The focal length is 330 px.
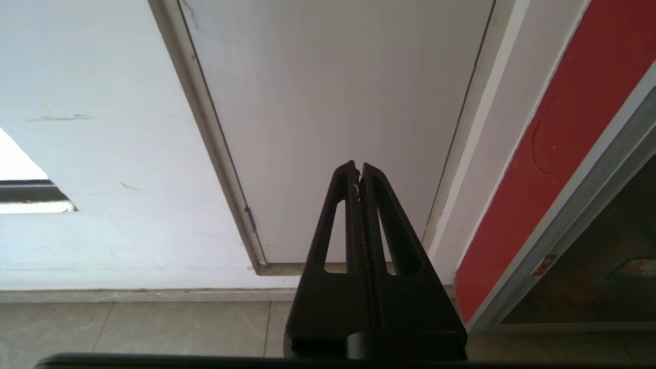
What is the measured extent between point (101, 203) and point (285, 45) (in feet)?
2.097

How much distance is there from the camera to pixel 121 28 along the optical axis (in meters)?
0.538

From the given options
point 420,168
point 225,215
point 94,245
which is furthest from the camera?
point 94,245

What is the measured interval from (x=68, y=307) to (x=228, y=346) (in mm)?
644

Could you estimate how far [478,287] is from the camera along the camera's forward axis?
0.903 m

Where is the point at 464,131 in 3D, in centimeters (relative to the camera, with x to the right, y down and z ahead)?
(28.9, -12.1, 70.7)

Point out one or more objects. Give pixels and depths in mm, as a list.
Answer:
- tiled floor [154, 332]: 1175 mm

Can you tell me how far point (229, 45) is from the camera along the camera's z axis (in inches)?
23.00

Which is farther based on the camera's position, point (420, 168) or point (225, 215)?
point (225, 215)

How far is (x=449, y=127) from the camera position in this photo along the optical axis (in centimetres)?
70.5

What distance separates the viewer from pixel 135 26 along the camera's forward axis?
53.5cm

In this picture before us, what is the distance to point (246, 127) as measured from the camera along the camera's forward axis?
711mm

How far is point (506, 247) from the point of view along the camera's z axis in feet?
2.440

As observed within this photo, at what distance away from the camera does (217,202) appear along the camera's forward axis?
847mm

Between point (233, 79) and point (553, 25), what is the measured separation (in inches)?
21.18

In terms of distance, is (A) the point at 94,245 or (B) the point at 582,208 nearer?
(B) the point at 582,208

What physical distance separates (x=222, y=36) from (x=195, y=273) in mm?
806

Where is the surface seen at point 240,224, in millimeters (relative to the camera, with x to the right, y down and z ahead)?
(-238, 98, 932)
